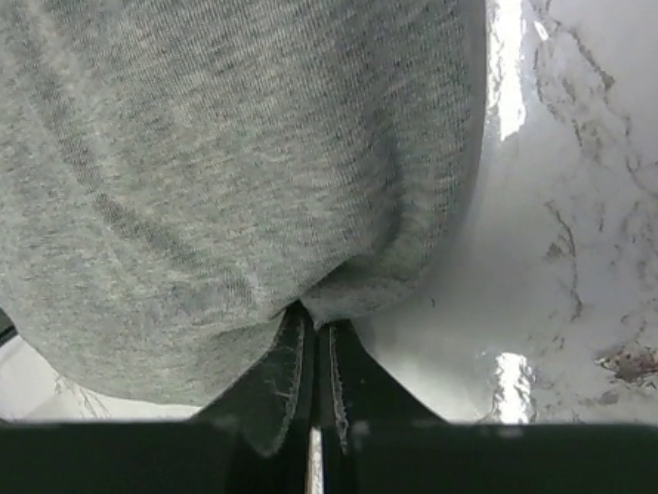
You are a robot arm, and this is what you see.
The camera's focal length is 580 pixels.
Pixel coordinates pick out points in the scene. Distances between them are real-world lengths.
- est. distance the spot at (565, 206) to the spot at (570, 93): 20 mm
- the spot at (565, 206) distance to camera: 101 mm
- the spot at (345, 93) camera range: 101 mm
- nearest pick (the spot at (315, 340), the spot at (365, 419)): the spot at (365, 419)
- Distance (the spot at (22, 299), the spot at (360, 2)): 151 mm
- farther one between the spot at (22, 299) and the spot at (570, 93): the spot at (22, 299)
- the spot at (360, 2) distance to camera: 94 mm
